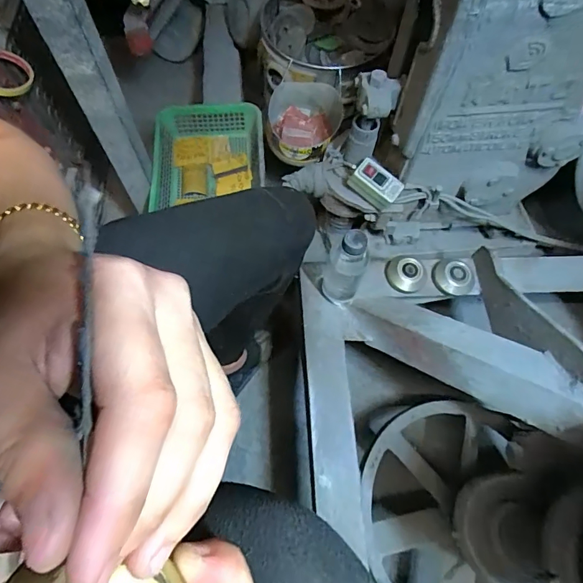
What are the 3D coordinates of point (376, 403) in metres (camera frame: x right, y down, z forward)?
(0.168, 0.212, 0.884)

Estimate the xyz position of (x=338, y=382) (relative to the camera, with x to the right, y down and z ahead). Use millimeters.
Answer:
(65, 123, 627)

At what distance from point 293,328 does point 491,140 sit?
51.2cm

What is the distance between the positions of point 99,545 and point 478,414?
674 mm

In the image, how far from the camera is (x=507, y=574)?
51.4 centimetres

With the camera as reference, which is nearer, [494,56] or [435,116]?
[494,56]

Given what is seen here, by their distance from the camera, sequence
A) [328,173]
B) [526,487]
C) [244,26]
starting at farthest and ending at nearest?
[244,26], [328,173], [526,487]

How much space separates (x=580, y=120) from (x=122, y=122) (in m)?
0.658

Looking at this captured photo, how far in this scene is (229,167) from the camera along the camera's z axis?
31.73 inches

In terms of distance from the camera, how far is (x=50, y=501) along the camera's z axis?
108mm

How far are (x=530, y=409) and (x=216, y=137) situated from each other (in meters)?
0.701

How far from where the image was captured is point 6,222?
0.712 feet

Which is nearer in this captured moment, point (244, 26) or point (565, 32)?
point (565, 32)

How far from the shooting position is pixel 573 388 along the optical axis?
1.582 ft

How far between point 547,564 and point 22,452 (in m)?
0.421

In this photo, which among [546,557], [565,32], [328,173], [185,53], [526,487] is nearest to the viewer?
[546,557]

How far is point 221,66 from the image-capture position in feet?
3.257

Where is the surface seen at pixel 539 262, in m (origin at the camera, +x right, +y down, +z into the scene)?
(0.395, -0.053, 0.681)

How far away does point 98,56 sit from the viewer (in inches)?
19.16

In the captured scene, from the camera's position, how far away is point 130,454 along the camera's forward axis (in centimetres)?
11.0

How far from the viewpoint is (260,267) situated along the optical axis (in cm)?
50.7

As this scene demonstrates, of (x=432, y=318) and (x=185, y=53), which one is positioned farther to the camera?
(x=185, y=53)

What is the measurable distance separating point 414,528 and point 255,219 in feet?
1.617
